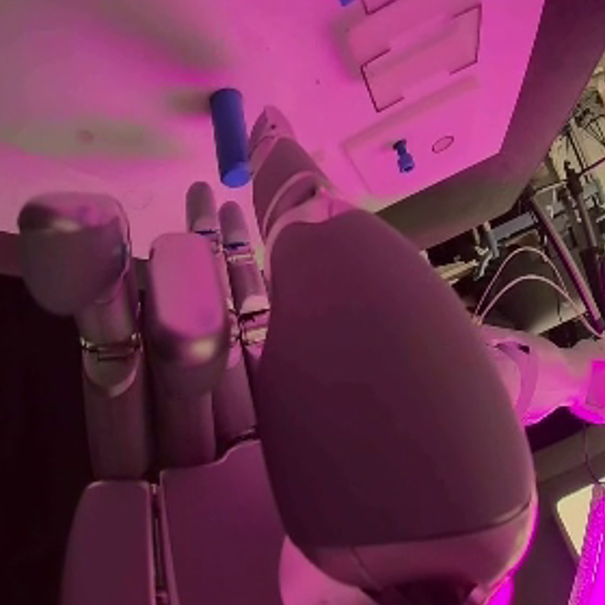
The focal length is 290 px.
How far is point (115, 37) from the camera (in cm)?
9.3
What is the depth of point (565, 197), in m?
0.64
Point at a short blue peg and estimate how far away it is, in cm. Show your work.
Location: (230, 135)
Endpoints: (223, 89), (238, 187)
Span in the image = √((238 − 223)² + (187 − 89)²) = 99 px
Real span ≈ 4.4 cm
Depth = focal length × real span ÷ span in the image = 290 × 4.4 ÷ 99 = 12.9 cm
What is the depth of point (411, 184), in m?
0.31
